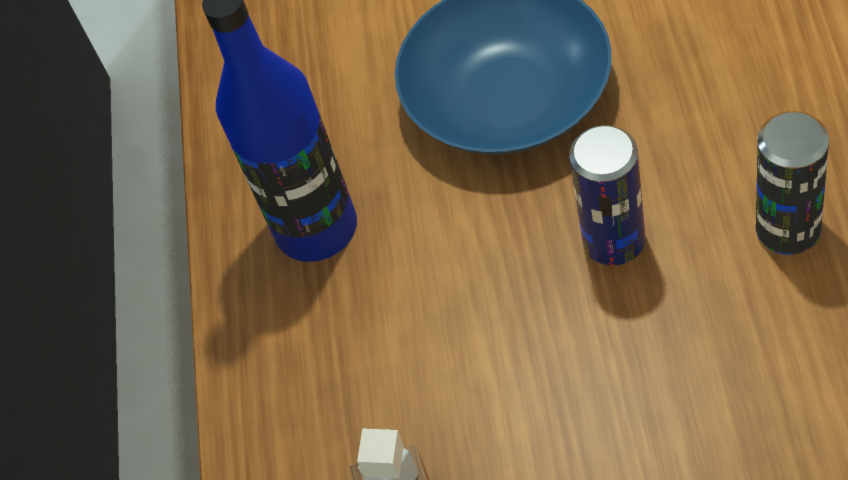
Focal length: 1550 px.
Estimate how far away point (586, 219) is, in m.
1.25
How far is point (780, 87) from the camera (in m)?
1.37
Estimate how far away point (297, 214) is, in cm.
129.4
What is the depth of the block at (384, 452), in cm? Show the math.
Actual span ≈ 3.1 cm
Edge pixels: (359, 451), (402, 454)
Span in the image = √((402 − 359)² + (454 − 451)²) = 43 px
Depth = focal length × actual span ÷ span in the image = 1550 × 3.1 ÷ 43 = 111.7 cm
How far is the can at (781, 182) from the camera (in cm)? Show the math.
Actual span ≈ 5.1 cm
Edge pixels: (757, 182), (824, 183)
Span in the image = √((824 − 757)² + (183 − 182)²) = 67 px
Depth = focal length × actual span ÷ span in the image = 1550 × 5.1 ÷ 67 = 118.0 cm
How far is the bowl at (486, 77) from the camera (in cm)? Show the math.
Actual span ≈ 18.9 cm
Edge pixels: (395, 77), (607, 77)
Span in the image = 607 − 395 = 212 px
Depth = focal length × actual span ÷ span in the image = 1550 × 18.9 ÷ 212 = 138.2 cm
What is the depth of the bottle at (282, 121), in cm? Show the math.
Actual span ≈ 7.4 cm
Edge pixels: (229, 142), (317, 109)
Span in the image = √((317 − 229)² + (142 − 109)²) = 94 px
Depth = focal length × actual span ÷ span in the image = 1550 × 7.4 ÷ 94 = 122.0 cm
